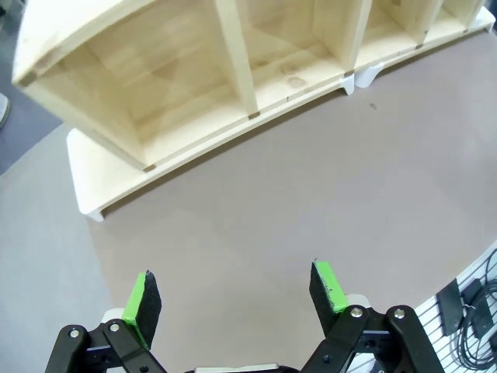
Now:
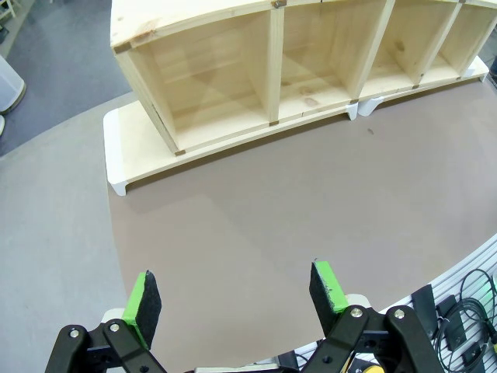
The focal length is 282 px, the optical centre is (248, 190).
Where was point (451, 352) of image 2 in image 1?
[478, 339]
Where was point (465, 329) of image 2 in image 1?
[492, 313]
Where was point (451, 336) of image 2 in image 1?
[477, 323]
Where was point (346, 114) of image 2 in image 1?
[342, 89]
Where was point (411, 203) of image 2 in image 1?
[428, 188]
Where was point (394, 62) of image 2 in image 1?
[390, 20]
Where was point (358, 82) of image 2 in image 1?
[351, 51]
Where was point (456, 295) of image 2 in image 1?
[481, 278]
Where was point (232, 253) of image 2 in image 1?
[226, 275]
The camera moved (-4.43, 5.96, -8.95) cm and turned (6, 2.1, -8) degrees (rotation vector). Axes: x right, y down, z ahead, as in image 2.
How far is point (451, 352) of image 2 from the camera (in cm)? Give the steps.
Same point in image 1: (478, 339)
Lens distortion: too large to triangulate
Depth ≈ 51.7 cm
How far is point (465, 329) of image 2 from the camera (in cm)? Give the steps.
Same point in image 1: (492, 313)
Lens distortion: too large to triangulate
Depth ≈ 53.4 cm
